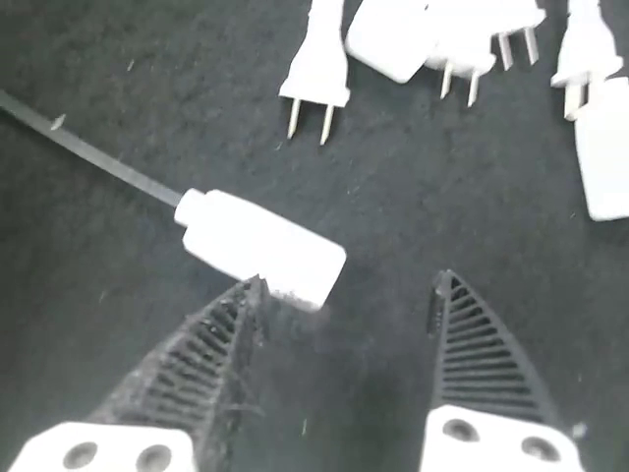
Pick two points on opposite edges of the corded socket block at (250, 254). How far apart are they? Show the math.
True size ≈ 2.5 cm
Edges: (239, 279), (272, 212)
Size in the image = √((272 − 239)² + (279 − 212)²) = 75 px
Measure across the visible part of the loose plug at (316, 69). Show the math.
True size ≈ 2.1 cm
Edges: (292, 60), (346, 80)
Size in the image = √((346 − 292)² + (80 − 60)²) = 58 px
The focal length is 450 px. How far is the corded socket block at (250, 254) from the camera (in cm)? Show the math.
Distance = focal length × true size ÷ size in the image = 450 × 2.5 ÷ 75 = 15.0 cm
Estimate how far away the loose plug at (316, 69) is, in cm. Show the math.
Distance = focal length × true size ÷ size in the image = 450 × 2.1 ÷ 58 = 16.3 cm
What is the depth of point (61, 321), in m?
0.16
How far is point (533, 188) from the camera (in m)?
0.19
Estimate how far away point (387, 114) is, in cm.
17.8
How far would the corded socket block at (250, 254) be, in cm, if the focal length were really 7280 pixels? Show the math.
Distance = focal length × true size ÷ size in the image = 7280 × 2.5 ÷ 75 = 242.7 cm
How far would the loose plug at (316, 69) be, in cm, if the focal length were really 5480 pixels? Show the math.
Distance = focal length × true size ÷ size in the image = 5480 × 2.1 ÷ 58 = 198.4 cm
